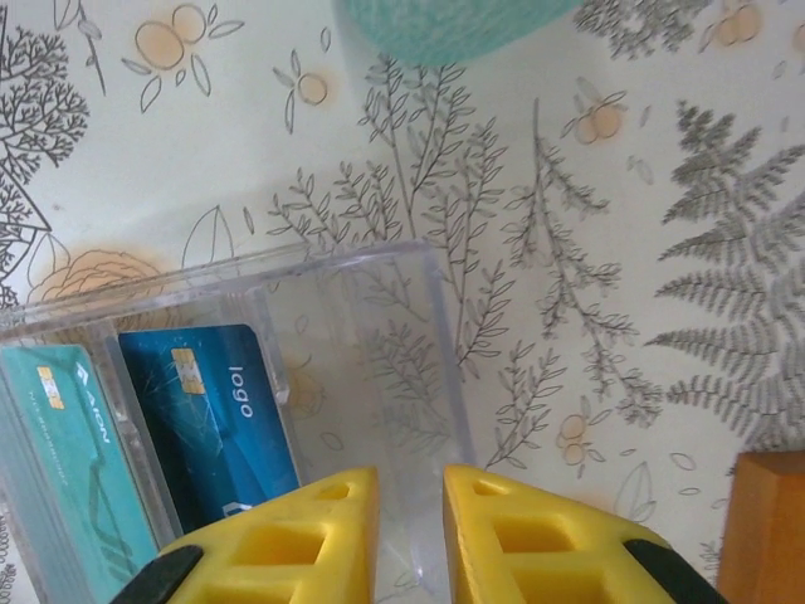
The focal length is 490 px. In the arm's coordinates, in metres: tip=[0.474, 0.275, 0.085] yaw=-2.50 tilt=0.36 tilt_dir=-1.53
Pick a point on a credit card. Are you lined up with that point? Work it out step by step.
Credit card: pixel (199, 380)
Spot straight below the gripper: (366, 383)
Offset right in the image ~ -0.042 m
Offset up in the image ~ 0.016 m
Image right, in the arm's axes = (cos(yaw), sin(yaw)) = (cos(-2.50), sin(-2.50)) = (-0.801, -0.598)
Image up, in the arm's axes = (-sin(yaw), cos(yaw)) = (0.598, -0.801)
Move = offset right * image right + offset up * image up = -0.042 * (-0.801, -0.598) + 0.016 * (0.598, -0.801) = (0.043, 0.012) m
Goal = tip + move = (0.474, 0.275) + (0.043, 0.012) = (0.517, 0.287) m
Distance to move = sqrt(0.043**2 + 0.012**2) = 0.045 m
Lined up (within 0.02 m)? 0.045 >= 0.02, so no
